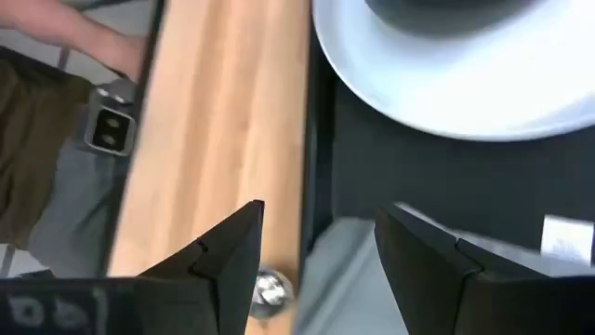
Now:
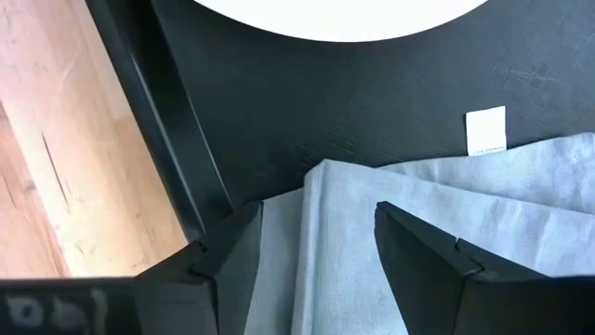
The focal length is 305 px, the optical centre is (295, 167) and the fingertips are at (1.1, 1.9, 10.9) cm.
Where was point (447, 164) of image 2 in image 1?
[511, 248]
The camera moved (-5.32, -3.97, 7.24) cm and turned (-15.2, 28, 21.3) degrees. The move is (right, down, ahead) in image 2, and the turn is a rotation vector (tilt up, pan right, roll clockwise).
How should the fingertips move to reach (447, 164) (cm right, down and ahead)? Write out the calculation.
Match in image 1: (511, 248)
Lens distortion: small
Without the rotation = (511, 248) rotated by (15.2, -28, -21.3) degrees = (333, 115)
Disparity in x = 333 - 447 = -114 px
Pixels from centre = 333 - 295 = 38 px
Depth = (focal length * move right - pixels from centre * move ahead) / disparity = (305 * (-5.32) - 38 * 7.24) / (-114) = (-1622.6 - 275.12) / (-114) = -1897.72 / (-114) = 16.6 cm
Right of the camera = (x - centre x) * depth / focal length = (447 - 295) * 16.6 / 305 = 8.3 cm
Down from the camera = (y - centre y) * depth / focal length = (164 - 167) * 16.6 / 305 = -0.2 cm
Offset = (right, down, depth) - fingertips = (8.3, -0.2, 16.6) - (1.1, 1.9, 10.9) = (7.2, -2.1, 5.7) cm
Between the fingers? no
